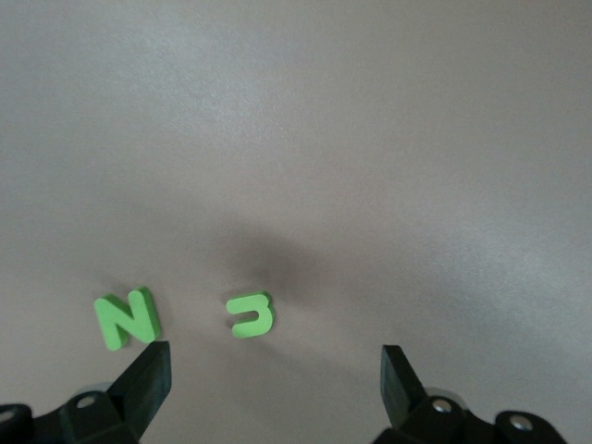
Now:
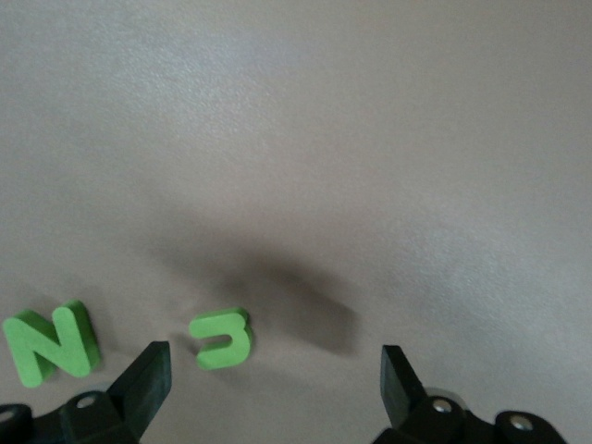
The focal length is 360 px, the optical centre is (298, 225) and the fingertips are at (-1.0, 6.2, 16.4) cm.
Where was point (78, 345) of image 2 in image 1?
[146, 319]
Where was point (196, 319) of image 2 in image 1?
[231, 299]
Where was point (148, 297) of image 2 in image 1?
[195, 283]
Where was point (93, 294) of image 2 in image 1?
[156, 281]
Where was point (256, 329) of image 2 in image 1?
[277, 307]
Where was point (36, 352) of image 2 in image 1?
[117, 324]
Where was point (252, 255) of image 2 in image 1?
[272, 250]
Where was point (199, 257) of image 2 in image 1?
[233, 253]
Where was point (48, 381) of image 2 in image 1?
[124, 347]
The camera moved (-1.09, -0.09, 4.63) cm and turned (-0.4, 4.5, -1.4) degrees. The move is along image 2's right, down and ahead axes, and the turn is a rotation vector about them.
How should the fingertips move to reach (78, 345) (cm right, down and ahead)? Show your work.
Same point in image 1: (146, 319)
Lens distortion: small
With the camera's turn undone = (146, 319) rotated by (0.4, -4.5, 1.4) degrees = (109, 316)
Shift in x = 109 − 78 = 31 px
Pixels from centre = 109 − 298 = -189 px
Depth = (focal length × move right − pixels from centre × move ahead) ÷ shift = (360 × (-1.09) − (-189) × 4.63) ÷ 31 = (-392.4 − (-875.07)) ÷ 31 = 482.67 ÷ 31 = 15.6 cm
Right of the camera ≈ -9.7 cm
Down from the camera ≈ 5.3 cm
Offset = (right, down, depth) − fingertips = (-9.7, 5.3, 15.6) − (-1.0, 6.2, 16.4) = (-8.7, -0.9, -0.8) cm
Between the fingers? no
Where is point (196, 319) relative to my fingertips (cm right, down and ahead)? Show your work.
Same point in image 1: (231, 299)
Lens distortion: small
With the camera's turn undone = (231, 299) rotated by (0.4, -4.5, 1.4) degrees = (200, 296)
Shift in y = 296 − 319 = -23 px
Pixels from centre = 296 − 225 = 71 px
Depth = (focal length × move down − pixels from centre × move ahead) ÷ shift = (360 × (-0.09) − 71 × 4.63) ÷ (-23) = (-32.4 − 328.73) ÷ (-23) = -361.13 ÷ (-23) = 15.7 cm
Right of the camera = (x − centre x) × depth ÷ focal length = (196 − 298) × 15.7 ÷ 360 = -4.4 cm
Down from the camera = (y − centre y) × depth ÷ focal length = (319 − 225) × 15.7 ÷ 360 = 4.1 cm
Offset = (right, down, depth) − fingertips = (-4.4, 4.1, 15.7) − (-1.0, 6.2, 16.4) = (-3.4, -2.1, -0.7) cm
Between the fingers? no
